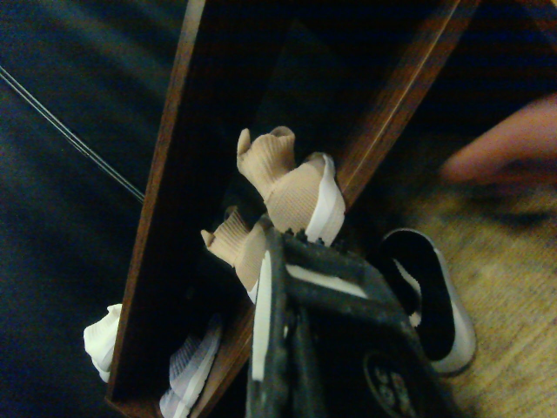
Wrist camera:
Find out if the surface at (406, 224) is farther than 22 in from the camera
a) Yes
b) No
b)
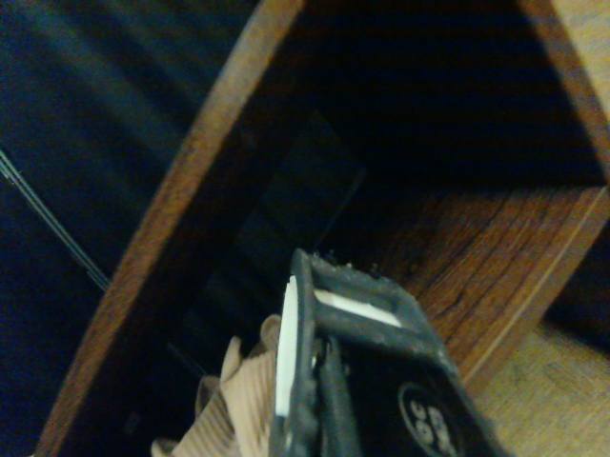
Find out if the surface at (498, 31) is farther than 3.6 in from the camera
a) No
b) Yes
b)
